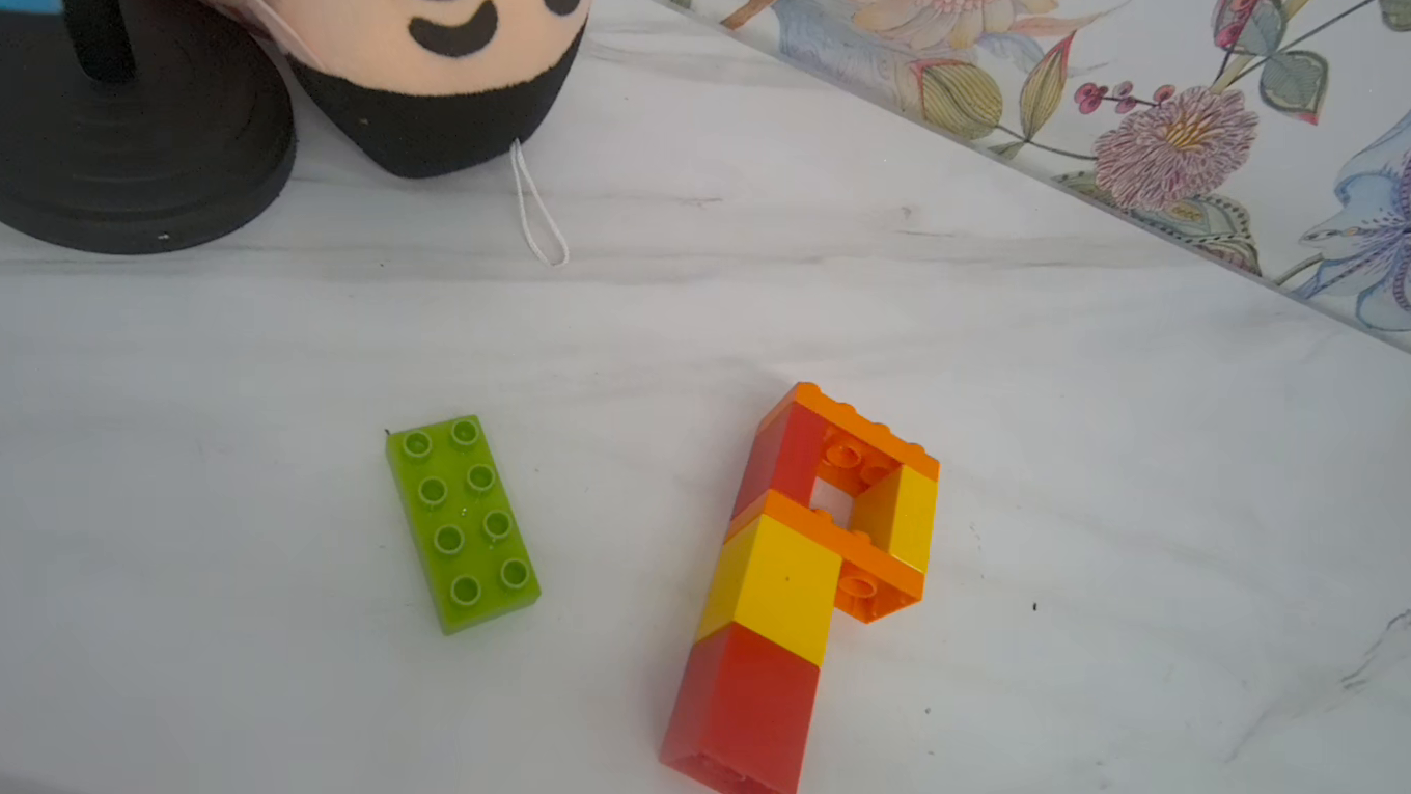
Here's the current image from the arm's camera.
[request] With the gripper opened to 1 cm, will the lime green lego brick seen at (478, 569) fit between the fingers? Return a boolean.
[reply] False
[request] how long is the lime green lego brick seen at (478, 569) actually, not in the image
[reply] 6.4 cm
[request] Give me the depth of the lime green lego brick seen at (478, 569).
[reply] 21.8 cm
